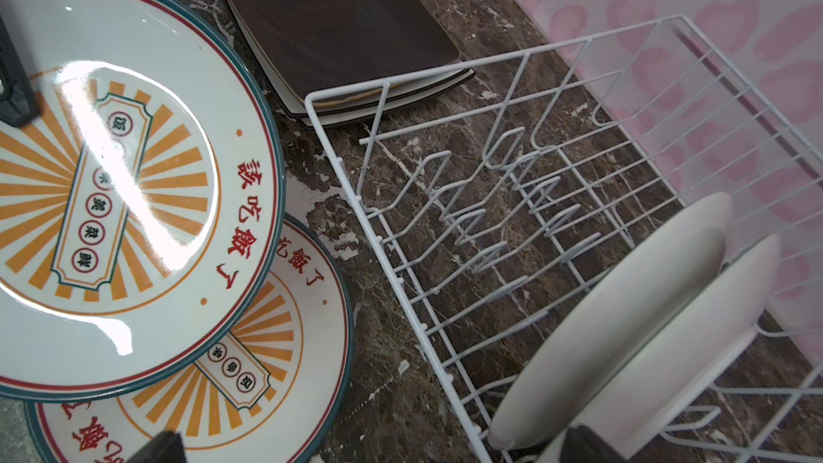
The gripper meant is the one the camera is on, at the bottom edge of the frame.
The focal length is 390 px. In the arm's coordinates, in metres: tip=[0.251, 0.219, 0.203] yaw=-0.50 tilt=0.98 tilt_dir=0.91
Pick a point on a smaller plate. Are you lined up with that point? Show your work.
Smaller plate: pixel (674, 262)
Where the gripper would land if lowered straight down: (305, 452)
Offset right in the picture ≈ 0.148 m
Offset up in the picture ≈ 0.069 m
Picture right, in the arm's axes = (cos(yaw), sin(yaw)) = (cos(-0.50), sin(-0.50)) = (0.878, -0.479)
Picture up, in the arm's axes = (-sin(yaw), cos(yaw)) = (0.479, 0.878)
Move = offset right * picture right + offset up * picture up = 0.148 * (0.878, -0.479) + 0.069 * (0.479, 0.878) = (0.163, -0.010) m
New position = tip + move = (0.251, 0.219) + (0.163, -0.010) = (0.414, 0.209) m
Length of the move = sqrt(0.163^2 + (-0.010)^2) = 0.163 m
Lined up (within 0.02 m)? 0.163 >= 0.02, so no
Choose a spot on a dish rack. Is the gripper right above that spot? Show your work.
Dish rack: pixel (508, 187)
Where the gripper would land if lowered straight down: (305, 452)
Offset right in the picture ≈ 0.198 m
Offset up in the picture ≈ 0.228 m
Picture right, in the arm's axes = (cos(yaw), sin(yaw)) = (cos(-0.50), sin(-0.50)) = (0.878, -0.479)
Picture up, in the arm's axes = (-sin(yaw), cos(yaw)) = (0.479, 0.878)
Move = offset right * picture right + offset up * picture up = 0.198 * (0.878, -0.479) + 0.228 * (0.479, 0.878) = (0.283, 0.105) m
New position = tip + move = (0.251, 0.219) + (0.283, 0.105) = (0.534, 0.324) m
Length of the move = sqrt(0.283^2 + 0.105^2) = 0.302 m
Lined up (within 0.02 m)? 0.302 >= 0.02, so no
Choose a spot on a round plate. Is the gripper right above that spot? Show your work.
Round plate: pixel (57, 254)
Where the gripper would land if lowered straight down: (305, 452)
Offset right in the picture ≈ -0.141 m
Offset up in the picture ≈ 0.086 m
Picture right, in the arm's axes = (cos(yaw), sin(yaw)) = (cos(-0.50), sin(-0.50)) = (0.878, -0.479)
Picture up, in the arm's axes = (-sin(yaw), cos(yaw)) = (0.479, 0.878)
Move = offset right * picture right + offset up * picture up = -0.141 * (0.878, -0.479) + 0.086 * (0.479, 0.878) = (-0.083, 0.143) m
New position = tip + move = (0.251, 0.219) + (-0.083, 0.143) = (0.168, 0.362) m
Length of the move = sqrt((-0.083)^2 + 0.143^2) = 0.165 m
Lined up (within 0.02 m)? 0.165 >= 0.02, so no
